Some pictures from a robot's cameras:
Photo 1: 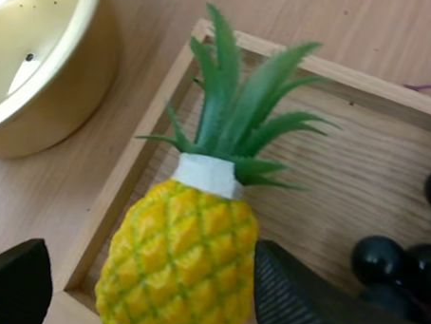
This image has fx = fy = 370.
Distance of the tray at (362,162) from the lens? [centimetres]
17.7
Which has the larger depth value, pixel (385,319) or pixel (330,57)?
pixel (330,57)
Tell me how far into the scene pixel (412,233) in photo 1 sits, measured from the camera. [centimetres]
16.6
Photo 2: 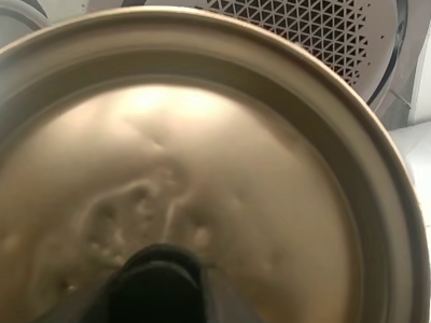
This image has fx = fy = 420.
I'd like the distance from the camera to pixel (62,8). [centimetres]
119.8
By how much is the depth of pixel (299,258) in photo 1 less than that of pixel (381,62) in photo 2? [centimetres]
108.1
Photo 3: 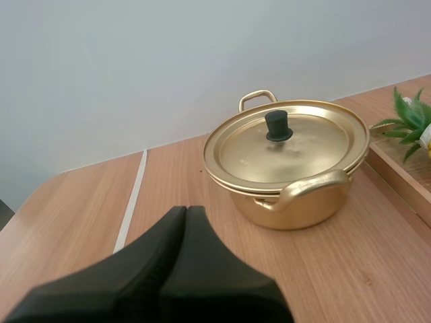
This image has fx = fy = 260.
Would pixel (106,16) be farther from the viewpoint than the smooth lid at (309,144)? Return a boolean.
true
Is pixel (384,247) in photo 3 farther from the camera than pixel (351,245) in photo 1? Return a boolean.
true
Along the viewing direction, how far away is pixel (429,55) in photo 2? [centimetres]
191.5
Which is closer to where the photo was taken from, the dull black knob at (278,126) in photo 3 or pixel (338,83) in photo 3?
dull black knob at (278,126) in photo 3
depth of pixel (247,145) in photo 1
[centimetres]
14.1
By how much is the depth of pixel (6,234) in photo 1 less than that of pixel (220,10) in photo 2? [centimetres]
83.6
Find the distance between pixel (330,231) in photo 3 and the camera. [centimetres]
25.5
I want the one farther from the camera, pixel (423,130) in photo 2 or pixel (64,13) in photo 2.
pixel (423,130) in photo 2
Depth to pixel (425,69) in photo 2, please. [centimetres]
197.9
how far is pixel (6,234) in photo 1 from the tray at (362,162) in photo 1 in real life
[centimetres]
19.8
